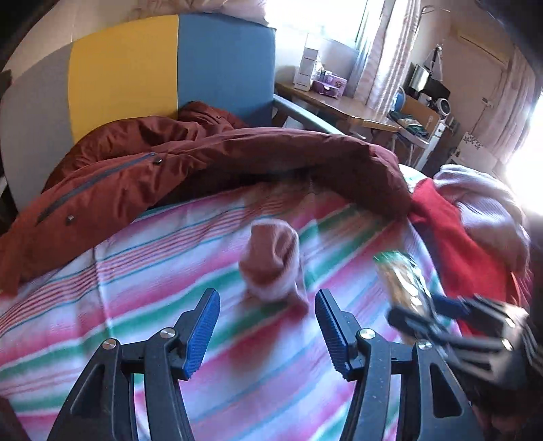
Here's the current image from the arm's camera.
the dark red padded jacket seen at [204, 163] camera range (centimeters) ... 22.2
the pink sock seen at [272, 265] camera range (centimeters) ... 13.6
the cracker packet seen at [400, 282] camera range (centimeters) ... 14.1
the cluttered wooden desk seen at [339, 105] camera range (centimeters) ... 76.1
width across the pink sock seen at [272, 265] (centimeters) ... 4.5
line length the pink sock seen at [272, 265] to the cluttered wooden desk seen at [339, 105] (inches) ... 36.6
